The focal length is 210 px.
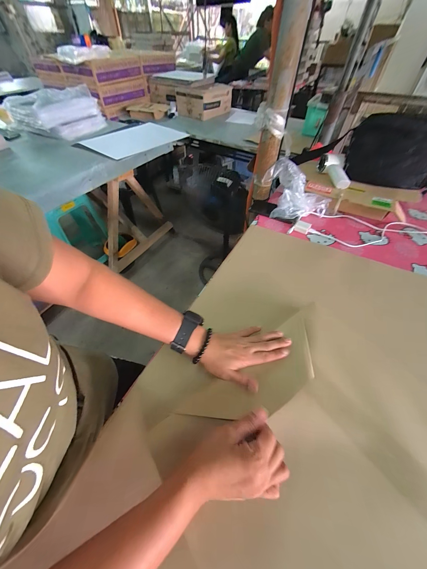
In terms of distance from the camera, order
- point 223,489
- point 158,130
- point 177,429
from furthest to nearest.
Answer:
point 158,130 > point 177,429 > point 223,489

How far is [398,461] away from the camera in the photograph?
0.871ft

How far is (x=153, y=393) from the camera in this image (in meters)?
0.360

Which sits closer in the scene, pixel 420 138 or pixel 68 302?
pixel 68 302

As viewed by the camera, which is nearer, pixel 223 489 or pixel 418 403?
pixel 223 489

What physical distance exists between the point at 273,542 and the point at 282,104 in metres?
0.839

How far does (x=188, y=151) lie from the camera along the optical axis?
198.4 cm

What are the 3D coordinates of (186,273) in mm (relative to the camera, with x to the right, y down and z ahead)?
(-221, -94, 1699)

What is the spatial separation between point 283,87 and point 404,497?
30.84 inches

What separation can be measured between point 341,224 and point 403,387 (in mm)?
500

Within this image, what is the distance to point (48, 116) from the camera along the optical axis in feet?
3.630

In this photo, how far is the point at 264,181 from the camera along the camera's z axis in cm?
69.4

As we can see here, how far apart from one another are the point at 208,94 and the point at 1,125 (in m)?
1.529

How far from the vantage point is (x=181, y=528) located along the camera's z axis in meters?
0.211

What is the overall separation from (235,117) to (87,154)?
1504mm

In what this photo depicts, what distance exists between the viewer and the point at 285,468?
0.244 m

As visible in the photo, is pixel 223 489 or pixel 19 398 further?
pixel 223 489

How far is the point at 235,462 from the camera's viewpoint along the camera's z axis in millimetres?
223

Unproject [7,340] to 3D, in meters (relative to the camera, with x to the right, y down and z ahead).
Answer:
(-0.156, 0.042, 0.157)

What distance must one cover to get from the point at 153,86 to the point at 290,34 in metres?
2.106

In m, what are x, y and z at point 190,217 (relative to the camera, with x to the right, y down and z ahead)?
(-0.224, -0.642, 1.988)

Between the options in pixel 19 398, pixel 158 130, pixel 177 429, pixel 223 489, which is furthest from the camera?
pixel 158 130

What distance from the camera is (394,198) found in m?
0.634
